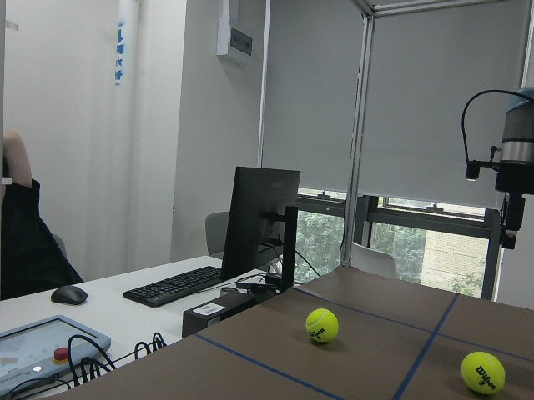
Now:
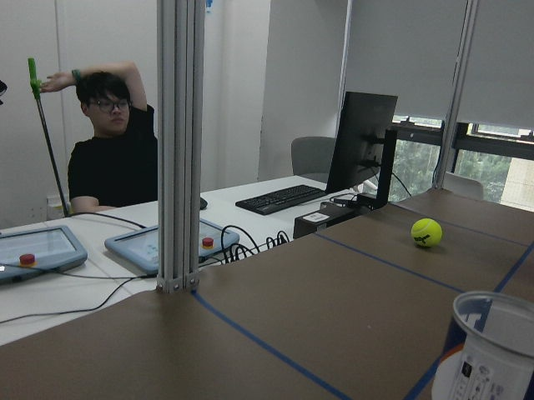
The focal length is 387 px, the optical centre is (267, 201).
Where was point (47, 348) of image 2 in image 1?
out of view
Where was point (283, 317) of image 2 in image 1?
out of view
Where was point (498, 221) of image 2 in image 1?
[403, 302]
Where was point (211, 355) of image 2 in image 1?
out of view
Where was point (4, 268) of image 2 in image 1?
out of view
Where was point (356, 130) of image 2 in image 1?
[253, 209]
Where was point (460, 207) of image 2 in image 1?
[365, 287]
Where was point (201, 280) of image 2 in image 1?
out of view
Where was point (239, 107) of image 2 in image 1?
[150, 181]
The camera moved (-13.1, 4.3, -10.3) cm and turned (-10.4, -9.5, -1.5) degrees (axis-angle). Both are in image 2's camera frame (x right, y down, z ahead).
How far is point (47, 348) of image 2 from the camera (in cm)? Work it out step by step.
Match in image 1: out of view, so can't triangulate
Depth ≈ 49.4 cm
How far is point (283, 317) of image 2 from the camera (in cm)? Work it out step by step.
Match in image 1: out of view, so can't triangulate
Depth ≈ 60.2 cm
